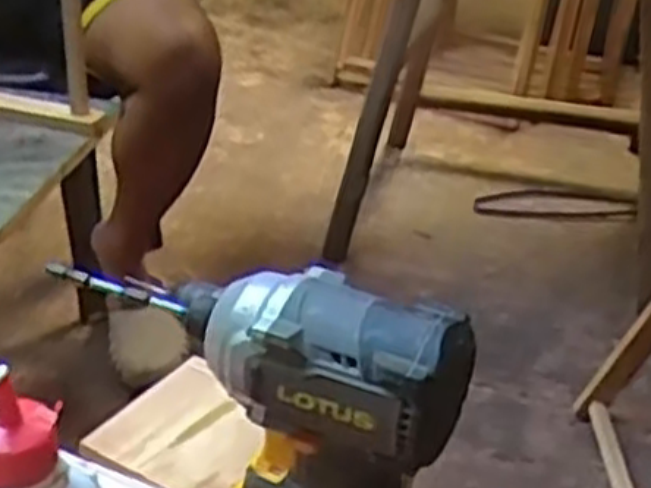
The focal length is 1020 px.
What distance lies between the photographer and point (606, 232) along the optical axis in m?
2.352

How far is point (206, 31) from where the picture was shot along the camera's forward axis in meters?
1.470

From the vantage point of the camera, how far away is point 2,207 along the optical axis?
117.1 centimetres

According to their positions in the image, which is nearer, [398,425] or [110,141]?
[398,425]

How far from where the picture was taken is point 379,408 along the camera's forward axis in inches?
14.75

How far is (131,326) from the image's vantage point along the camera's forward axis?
1.690 metres

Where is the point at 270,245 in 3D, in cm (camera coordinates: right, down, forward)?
(-11.8, 0.3, 217.2)

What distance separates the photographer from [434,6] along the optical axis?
219.8 centimetres

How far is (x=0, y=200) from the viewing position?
118.6 centimetres

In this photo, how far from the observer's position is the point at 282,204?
2.398 metres

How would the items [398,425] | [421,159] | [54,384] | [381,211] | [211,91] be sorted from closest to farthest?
[398,425] → [211,91] → [54,384] → [381,211] → [421,159]

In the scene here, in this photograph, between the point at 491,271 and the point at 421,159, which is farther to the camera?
the point at 421,159

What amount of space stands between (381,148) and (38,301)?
0.991m

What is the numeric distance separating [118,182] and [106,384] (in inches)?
13.49

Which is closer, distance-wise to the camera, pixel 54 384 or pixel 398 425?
pixel 398 425

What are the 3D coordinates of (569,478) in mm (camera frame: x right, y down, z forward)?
(363, 350, 1535)

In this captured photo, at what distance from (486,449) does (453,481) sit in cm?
13.6

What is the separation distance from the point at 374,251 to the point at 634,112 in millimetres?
955

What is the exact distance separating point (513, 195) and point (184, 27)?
1221 mm

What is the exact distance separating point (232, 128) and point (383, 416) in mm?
2372

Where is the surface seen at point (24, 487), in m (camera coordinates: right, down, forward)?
(-0.123, 0.099, 0.407)

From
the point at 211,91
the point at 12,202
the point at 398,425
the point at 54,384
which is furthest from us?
the point at 54,384

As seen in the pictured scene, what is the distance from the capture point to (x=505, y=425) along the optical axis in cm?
165.4
